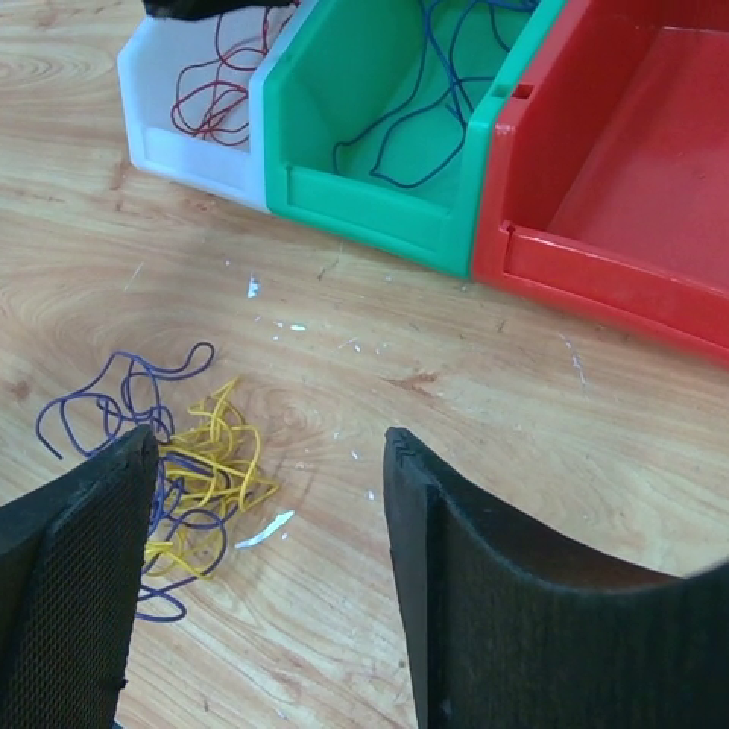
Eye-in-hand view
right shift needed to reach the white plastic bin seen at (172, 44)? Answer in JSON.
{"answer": false}
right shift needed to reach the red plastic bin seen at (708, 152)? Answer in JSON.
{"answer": true}
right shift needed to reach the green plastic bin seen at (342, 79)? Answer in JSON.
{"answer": true}
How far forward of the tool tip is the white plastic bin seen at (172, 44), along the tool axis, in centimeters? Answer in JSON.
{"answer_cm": 31.7}
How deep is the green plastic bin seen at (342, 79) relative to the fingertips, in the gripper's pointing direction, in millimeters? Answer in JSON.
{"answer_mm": 252}
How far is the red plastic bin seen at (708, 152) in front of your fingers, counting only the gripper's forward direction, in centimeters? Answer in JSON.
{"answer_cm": 17.6}
